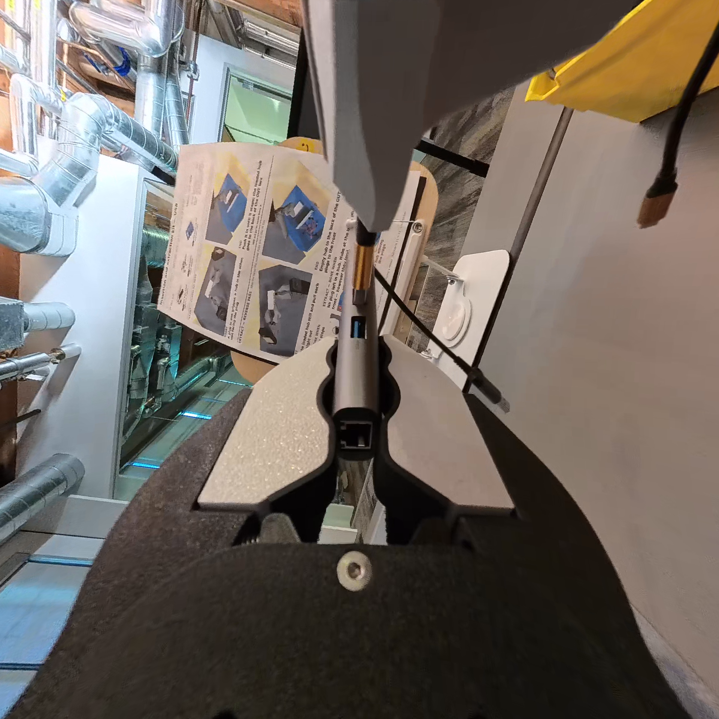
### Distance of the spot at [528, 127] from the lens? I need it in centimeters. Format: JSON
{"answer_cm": 43.2}

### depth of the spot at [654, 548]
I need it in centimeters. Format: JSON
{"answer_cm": 18.9}

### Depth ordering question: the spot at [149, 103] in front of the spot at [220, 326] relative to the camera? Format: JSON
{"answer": false}

